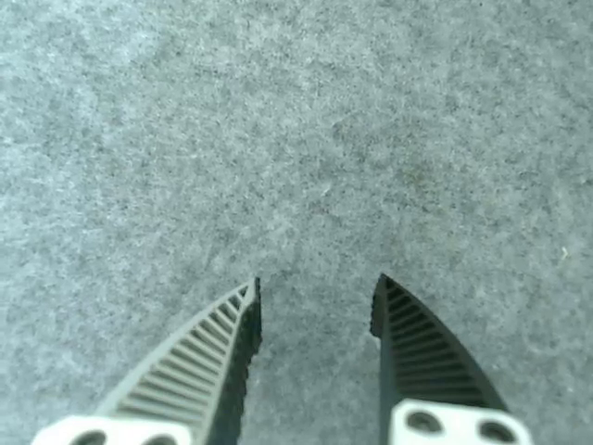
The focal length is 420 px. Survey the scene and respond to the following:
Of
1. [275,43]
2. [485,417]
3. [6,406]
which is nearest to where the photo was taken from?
[485,417]

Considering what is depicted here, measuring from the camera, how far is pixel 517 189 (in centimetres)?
17.1

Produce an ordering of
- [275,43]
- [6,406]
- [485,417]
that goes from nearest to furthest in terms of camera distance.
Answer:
[485,417], [6,406], [275,43]

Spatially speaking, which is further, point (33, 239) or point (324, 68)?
point (324, 68)

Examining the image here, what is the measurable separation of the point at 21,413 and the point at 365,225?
4.97 inches

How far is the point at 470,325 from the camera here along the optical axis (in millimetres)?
159

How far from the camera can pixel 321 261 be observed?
15.0 centimetres

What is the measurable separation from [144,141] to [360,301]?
0.095 meters

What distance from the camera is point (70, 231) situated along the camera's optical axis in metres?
0.136

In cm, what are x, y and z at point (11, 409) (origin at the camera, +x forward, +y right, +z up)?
(12.6, -8.6, -5.6)

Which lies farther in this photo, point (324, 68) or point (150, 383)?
point (324, 68)

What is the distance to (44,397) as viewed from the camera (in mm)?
128

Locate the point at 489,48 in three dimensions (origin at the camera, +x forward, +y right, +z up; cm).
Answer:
(17.6, 8.2, 7.3)

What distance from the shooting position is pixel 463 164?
6.58 inches

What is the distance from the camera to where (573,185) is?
6.94 inches

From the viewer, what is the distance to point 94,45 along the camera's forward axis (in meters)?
0.144

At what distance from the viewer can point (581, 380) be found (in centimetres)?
16.5

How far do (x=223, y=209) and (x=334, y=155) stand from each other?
46 mm

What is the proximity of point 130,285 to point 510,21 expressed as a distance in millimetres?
186

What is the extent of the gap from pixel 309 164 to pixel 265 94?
0.100 ft

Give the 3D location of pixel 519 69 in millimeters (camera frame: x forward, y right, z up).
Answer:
(178, 95, 65)

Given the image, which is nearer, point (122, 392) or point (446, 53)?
point (122, 392)
